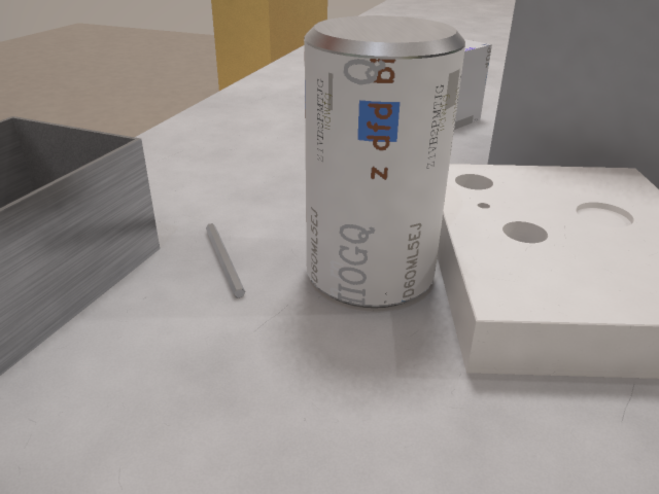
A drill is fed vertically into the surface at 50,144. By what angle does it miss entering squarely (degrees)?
90°.
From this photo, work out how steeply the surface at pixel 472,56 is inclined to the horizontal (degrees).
89°.
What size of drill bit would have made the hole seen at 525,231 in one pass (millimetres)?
22 millimetres.
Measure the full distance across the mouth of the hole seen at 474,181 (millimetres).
22 millimetres.
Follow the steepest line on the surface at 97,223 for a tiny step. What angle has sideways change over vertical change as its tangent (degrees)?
0°.
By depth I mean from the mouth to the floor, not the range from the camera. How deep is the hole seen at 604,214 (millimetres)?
3 millimetres.
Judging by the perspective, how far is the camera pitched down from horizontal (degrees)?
31°.
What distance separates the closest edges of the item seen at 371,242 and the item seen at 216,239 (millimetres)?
32 millimetres.
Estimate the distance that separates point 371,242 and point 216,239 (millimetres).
105 millimetres.
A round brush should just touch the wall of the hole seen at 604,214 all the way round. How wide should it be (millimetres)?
28 millimetres.
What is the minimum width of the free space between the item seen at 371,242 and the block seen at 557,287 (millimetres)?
4 millimetres.
